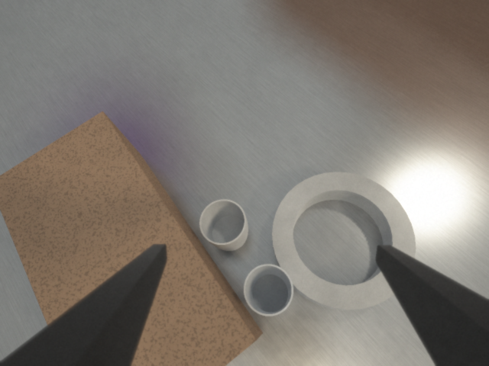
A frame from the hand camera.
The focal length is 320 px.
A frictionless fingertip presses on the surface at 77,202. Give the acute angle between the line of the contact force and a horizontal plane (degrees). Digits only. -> 90
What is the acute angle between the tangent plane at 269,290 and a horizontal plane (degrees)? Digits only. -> 0
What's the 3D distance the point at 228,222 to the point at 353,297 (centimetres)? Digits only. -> 11.9
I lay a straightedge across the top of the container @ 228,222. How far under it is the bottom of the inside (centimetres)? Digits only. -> 3.6
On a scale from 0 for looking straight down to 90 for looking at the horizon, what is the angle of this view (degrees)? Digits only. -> 23
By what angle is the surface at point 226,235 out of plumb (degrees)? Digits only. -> 90
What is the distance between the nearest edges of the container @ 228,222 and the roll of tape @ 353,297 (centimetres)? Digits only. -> 2.0
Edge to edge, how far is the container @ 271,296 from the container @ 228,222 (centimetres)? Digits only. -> 2.7
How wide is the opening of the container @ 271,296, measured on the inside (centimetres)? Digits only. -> 3.1
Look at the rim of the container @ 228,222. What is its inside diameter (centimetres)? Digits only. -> 3.4
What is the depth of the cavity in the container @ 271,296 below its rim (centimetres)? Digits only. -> 4.1
